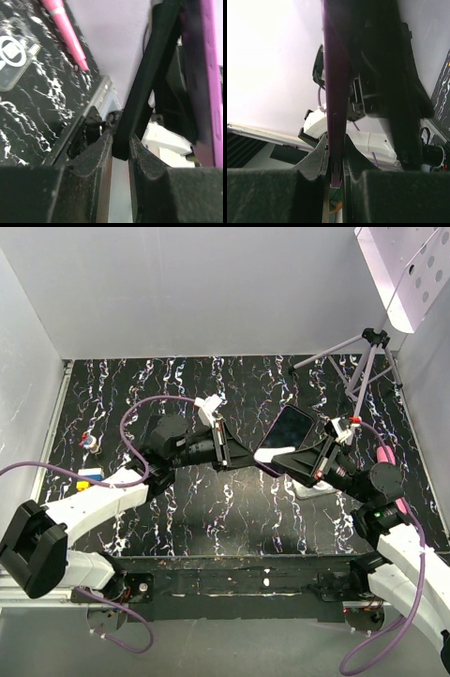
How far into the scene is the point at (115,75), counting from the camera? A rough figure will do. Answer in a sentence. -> I'd say 73 cm.
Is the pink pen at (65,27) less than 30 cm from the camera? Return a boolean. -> False
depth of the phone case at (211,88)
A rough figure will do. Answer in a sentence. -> The depth is 11 cm.
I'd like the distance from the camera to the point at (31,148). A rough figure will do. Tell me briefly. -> Roughly 37 cm from the viewpoint.
